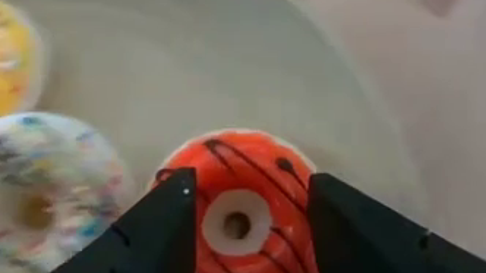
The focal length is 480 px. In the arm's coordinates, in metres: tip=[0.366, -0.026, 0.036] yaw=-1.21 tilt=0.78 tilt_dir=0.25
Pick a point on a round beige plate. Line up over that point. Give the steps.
Round beige plate: pixel (180, 2)
Where the gripper would land: (258, 192)
Offset right in the picture ≈ -0.019 m
Offset up in the picture ≈ 0.066 m
Picture right, in the arm's axes = (cos(yaw), sin(yaw)) = (cos(-1.21), sin(-1.21)) = (0.353, -0.936)
Picture up, in the arm's axes = (-sin(yaw), cos(yaw)) = (0.936, 0.353)
Move = offset right × picture right + offset up × picture up = -0.019 × (0.353, -0.936) + 0.066 × (0.936, 0.353) = (0.055, 0.041) m
New position = tip + move = (0.366, -0.026) + (0.055, 0.041) = (0.421, 0.015) m
Length of the move = √(0.055² + 0.041²) = 0.069 m
Already lined up (within 0.02 m)? 0.069 ≥ 0.02, so no
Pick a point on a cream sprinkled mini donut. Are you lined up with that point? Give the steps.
Cream sprinkled mini donut: pixel (21, 206)
Where the gripper would land: (258, 192)
Offset right in the picture ≈ -0.055 m
Offset up in the picture ≈ -0.003 m
Picture right, in the arm's axes = (cos(yaw), sin(yaw)) = (cos(-1.21), sin(-1.21)) = (0.353, -0.936)
Picture up, in the arm's axes = (-sin(yaw), cos(yaw)) = (0.936, 0.353)
Move = offset right × picture right + offset up × picture up = -0.055 × (0.353, -0.936) + (-0.003) × (0.936, 0.353) = (-0.022, 0.050) m
New position = tip + move = (0.366, -0.026) + (-0.022, 0.050) = (0.344, 0.024) m
Length of the move = √((-0.022)² + 0.050²) = 0.055 m
Lined up (within 0.02 m)? 0.055 ≥ 0.02, so no
